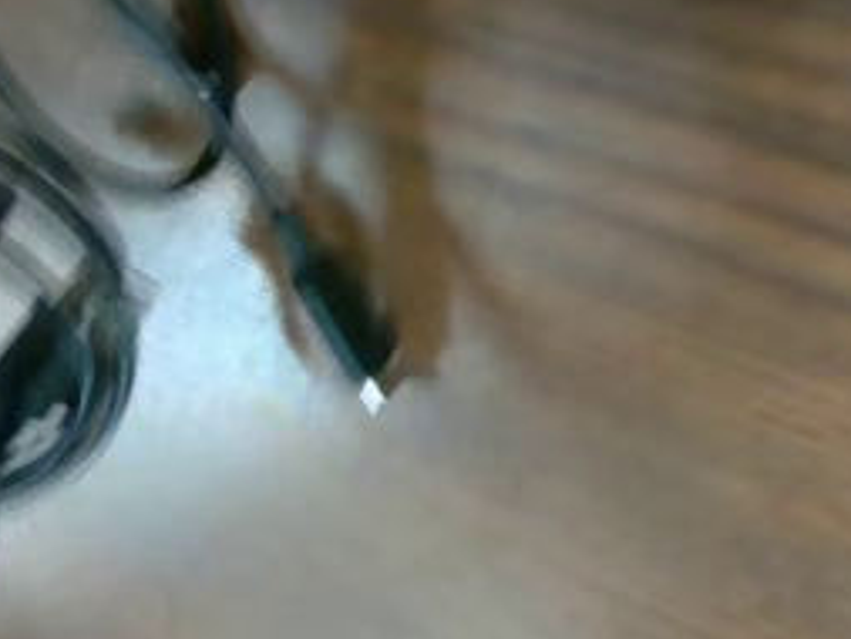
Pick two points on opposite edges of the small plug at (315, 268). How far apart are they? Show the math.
Actual span: about 3.8 cm
Opposite edges: (279, 212), (382, 373)
Span in pixels = sqrt((382 - 279)^2 + (373 - 212)^2) = 191 px
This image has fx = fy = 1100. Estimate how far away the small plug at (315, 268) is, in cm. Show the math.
Depth = focal length * actual span / span in pixels = 1100 * 3.8 / 191 = 21.9 cm
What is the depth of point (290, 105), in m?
0.202
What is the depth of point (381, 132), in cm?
19.1
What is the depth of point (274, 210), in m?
0.215
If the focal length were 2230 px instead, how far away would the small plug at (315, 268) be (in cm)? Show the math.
Depth = focal length * actual span / span in pixels = 2230 * 3.8 / 191 = 44.4 cm
